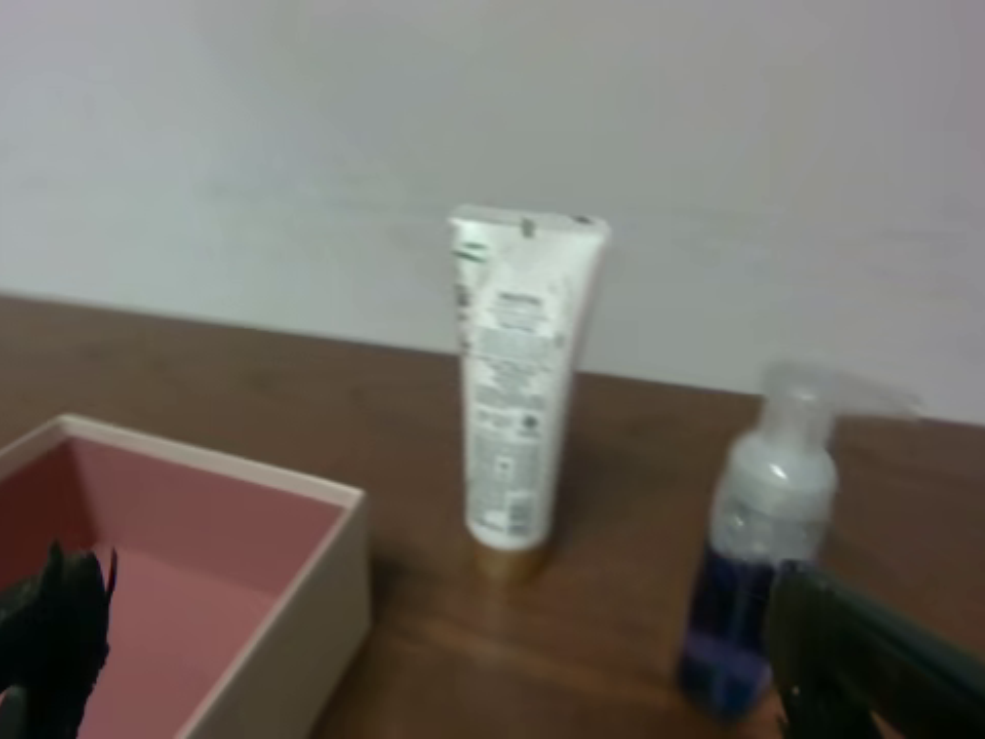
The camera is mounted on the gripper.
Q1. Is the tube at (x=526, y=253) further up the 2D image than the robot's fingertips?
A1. Yep

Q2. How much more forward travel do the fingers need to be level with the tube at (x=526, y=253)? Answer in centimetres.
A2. 23.7

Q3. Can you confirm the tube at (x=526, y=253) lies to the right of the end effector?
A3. Yep

